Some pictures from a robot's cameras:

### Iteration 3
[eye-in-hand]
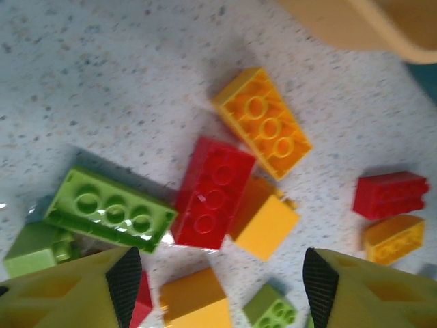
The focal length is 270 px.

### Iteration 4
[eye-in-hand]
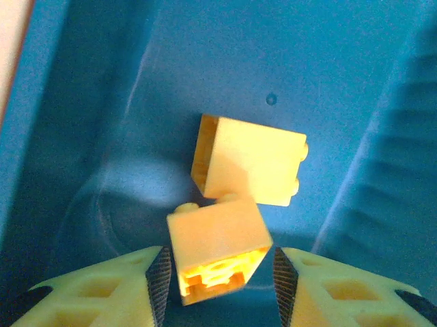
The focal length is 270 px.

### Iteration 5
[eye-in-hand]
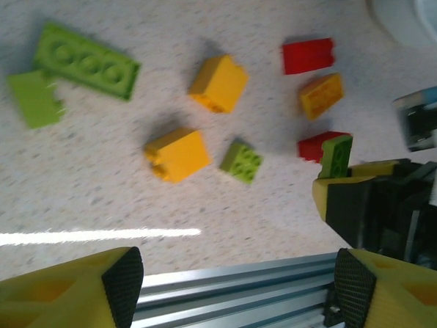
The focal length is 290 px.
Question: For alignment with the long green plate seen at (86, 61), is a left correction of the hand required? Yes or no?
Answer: yes

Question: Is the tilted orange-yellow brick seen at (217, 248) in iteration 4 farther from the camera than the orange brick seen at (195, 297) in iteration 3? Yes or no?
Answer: no

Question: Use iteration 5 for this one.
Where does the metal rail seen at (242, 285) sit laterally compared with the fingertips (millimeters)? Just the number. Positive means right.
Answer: 5

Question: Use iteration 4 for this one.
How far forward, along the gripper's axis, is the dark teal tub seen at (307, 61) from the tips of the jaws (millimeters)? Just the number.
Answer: 79

